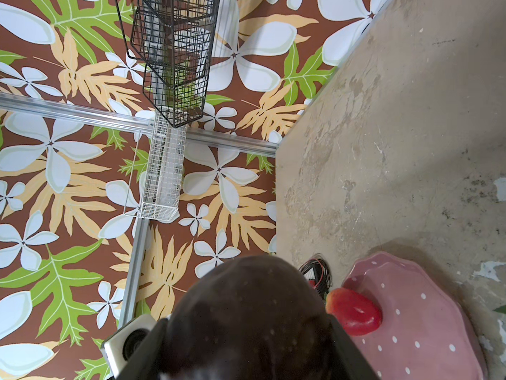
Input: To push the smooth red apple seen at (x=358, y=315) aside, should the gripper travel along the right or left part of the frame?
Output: Right
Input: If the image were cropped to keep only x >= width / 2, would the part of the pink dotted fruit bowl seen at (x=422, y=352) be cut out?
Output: No
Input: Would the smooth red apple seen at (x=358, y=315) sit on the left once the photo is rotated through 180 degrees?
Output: Yes
